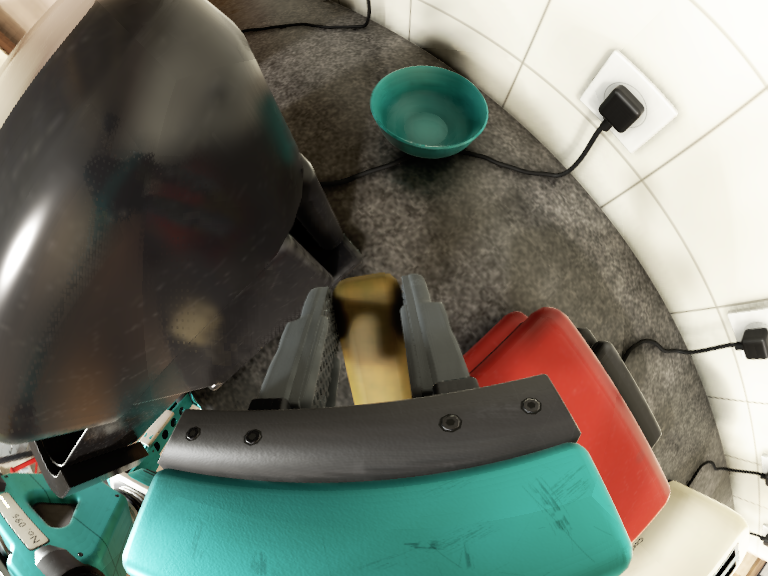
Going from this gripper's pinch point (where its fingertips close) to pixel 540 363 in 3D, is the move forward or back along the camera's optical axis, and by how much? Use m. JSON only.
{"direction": "forward", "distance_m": 0.046}

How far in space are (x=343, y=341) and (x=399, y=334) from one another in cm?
2.7

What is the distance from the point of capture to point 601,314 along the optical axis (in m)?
0.320

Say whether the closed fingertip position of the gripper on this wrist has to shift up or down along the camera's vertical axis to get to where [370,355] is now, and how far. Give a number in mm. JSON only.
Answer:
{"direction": "down", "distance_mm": 24}

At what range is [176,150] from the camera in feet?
0.226

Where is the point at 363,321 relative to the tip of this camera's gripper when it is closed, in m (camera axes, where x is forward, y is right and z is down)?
(-0.012, -0.002, 0.007)

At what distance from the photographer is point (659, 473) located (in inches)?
7.02

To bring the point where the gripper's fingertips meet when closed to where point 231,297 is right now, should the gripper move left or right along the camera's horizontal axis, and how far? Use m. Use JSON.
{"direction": "left", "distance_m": 0.078}

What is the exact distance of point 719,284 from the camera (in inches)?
8.32

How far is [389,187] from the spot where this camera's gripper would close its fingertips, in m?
0.233

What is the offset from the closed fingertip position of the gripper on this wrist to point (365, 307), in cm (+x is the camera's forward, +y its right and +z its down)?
(-1.3, -0.1, 0.0)

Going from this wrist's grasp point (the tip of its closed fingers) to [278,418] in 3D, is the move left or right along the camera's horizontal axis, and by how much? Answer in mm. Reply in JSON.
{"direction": "left", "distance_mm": 17}

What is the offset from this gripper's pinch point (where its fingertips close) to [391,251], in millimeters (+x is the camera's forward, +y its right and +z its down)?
(184, 16, -49)

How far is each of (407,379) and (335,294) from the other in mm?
56

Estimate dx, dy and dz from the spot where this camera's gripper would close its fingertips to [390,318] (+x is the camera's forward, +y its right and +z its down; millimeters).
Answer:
(-11, 10, 6)

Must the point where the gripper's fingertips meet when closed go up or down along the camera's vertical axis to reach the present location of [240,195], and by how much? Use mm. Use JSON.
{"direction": "up", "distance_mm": 45}

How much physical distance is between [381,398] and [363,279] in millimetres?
61

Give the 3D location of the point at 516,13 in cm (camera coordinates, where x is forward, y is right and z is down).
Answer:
(22.3, 14.8, -30.7)

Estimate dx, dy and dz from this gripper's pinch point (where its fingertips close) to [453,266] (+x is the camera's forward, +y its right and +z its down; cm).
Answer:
(18.0, 8.4, -3.2)

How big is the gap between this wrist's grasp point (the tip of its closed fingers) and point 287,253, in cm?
5.9
